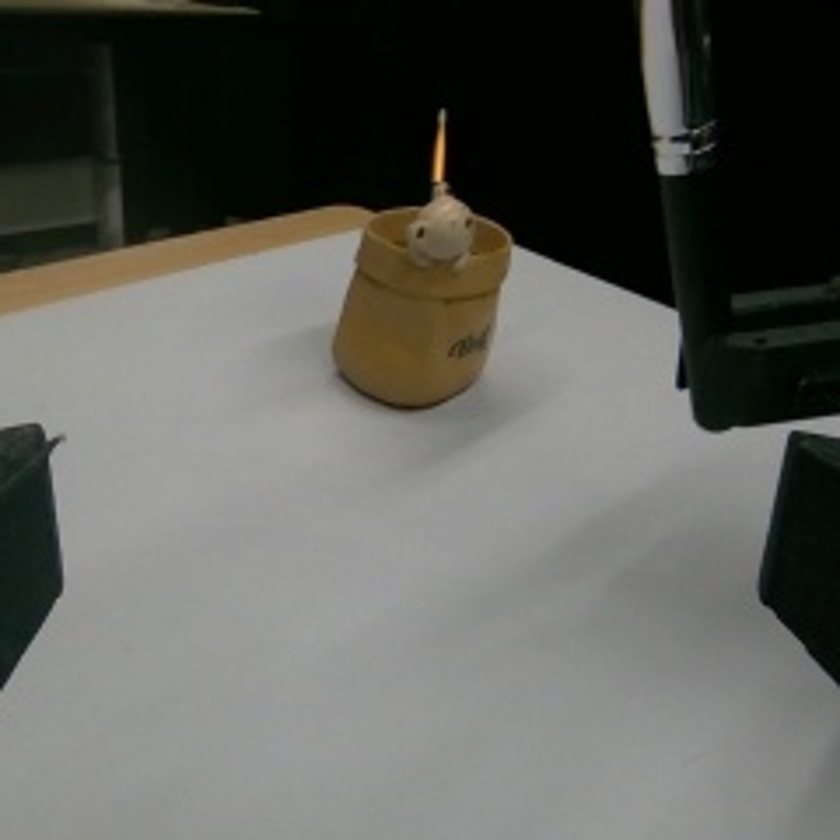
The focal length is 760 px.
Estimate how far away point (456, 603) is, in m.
0.269
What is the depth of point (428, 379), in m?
0.359
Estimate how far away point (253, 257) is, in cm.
52.1
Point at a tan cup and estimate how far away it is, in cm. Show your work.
Location: (418, 323)
Endpoints: (348, 287), (496, 328)
Apparent size = sqrt((496 - 348)**2 + (328 - 287)**2) = 154 px
Real size ~ 7.6 cm
Distance from the camera = focal length * real size / apparent size = 760 * 7.6 / 154 = 37.5 cm
